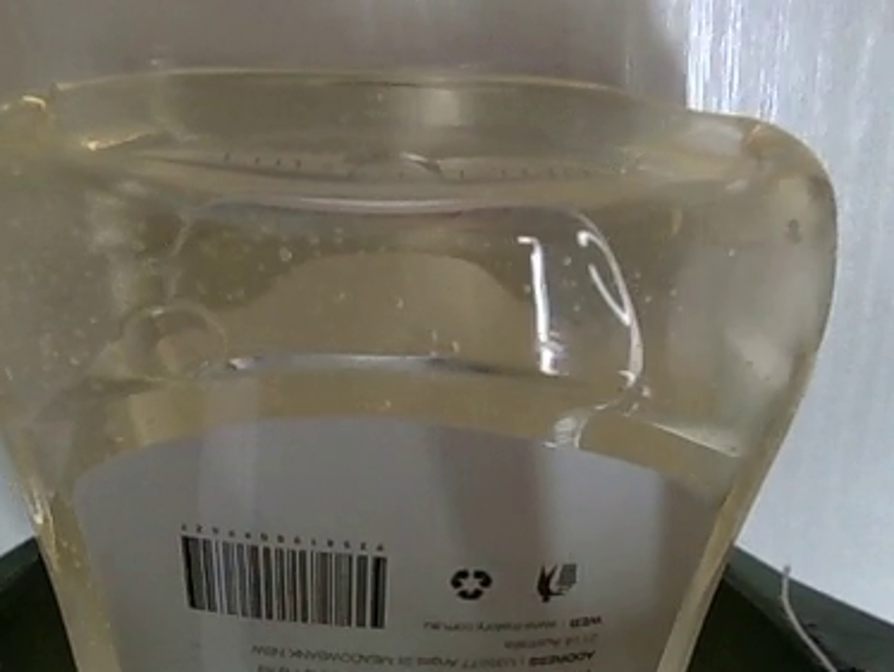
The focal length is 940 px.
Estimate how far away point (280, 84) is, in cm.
11.6
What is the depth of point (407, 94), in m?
0.117
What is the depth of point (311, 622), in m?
0.093
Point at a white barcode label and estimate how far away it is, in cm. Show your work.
Position in the image: (278, 579)
Opposite edges: (184, 572), (387, 590)
Apparent span = sqrt((387 - 184)**2 + (590 - 572)**2) = 204 px
Actual span ~ 2.0 cm
Depth = focal length * actual span / apparent span = 940 * 2.0 / 204 = 9.2 cm
